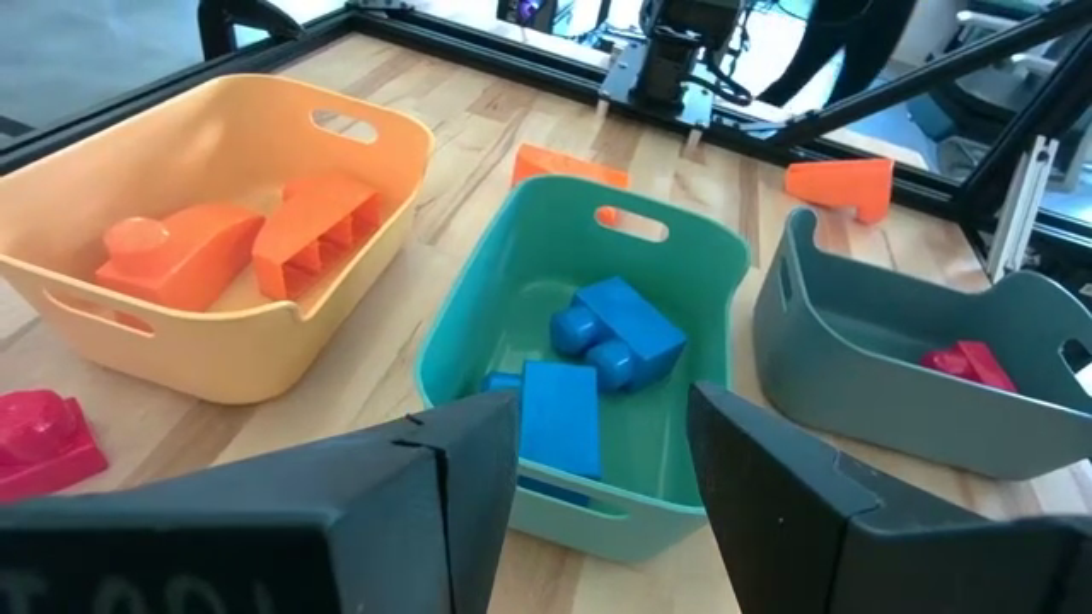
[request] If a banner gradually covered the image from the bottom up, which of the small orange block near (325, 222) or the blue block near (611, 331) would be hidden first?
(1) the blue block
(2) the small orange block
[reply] 1
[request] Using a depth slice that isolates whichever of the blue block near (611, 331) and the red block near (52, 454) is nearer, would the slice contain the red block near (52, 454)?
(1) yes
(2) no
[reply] 1
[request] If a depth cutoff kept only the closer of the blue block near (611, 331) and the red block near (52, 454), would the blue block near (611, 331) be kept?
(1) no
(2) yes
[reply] 1
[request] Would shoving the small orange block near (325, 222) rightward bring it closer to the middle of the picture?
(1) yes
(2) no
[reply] 1
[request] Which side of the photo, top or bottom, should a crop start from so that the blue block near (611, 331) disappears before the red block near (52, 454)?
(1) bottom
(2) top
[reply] 2
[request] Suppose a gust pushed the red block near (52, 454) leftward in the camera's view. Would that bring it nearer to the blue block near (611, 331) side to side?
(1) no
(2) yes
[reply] 1
